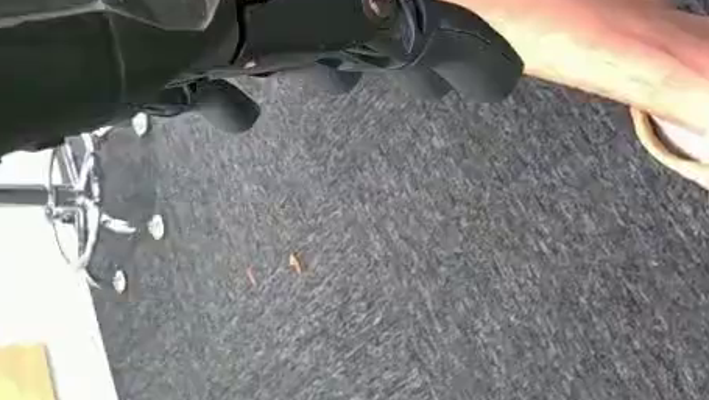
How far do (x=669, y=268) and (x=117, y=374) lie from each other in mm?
955

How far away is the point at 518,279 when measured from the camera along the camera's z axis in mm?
575

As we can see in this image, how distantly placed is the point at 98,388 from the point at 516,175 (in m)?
0.918

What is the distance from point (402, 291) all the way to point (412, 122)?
16.8 cm

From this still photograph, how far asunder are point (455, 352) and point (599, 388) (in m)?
0.140

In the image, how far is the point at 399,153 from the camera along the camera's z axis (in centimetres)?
68.7

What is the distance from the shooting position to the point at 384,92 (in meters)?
0.711

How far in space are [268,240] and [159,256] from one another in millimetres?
297

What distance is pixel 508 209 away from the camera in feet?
1.930

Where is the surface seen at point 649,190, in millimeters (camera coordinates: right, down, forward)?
(213, -6, 500)

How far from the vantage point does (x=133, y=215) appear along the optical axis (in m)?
1.136

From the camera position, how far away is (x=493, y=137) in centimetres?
60.5

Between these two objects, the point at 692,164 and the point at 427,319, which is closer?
the point at 692,164

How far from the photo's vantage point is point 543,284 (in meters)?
0.557

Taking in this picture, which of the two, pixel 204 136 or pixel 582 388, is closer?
pixel 582 388

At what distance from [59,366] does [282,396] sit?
1.892 feet

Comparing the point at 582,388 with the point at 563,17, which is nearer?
the point at 563,17

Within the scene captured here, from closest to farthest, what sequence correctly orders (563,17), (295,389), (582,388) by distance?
(563,17) → (582,388) → (295,389)

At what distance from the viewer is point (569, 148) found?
1.806ft

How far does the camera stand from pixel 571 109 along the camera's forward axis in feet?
1.811

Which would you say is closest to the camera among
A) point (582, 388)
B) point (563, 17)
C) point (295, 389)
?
point (563, 17)

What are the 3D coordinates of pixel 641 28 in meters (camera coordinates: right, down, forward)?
(0.135, -0.080, 0.331)

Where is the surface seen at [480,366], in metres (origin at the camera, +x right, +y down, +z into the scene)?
(0.111, 0.148, 0.594)
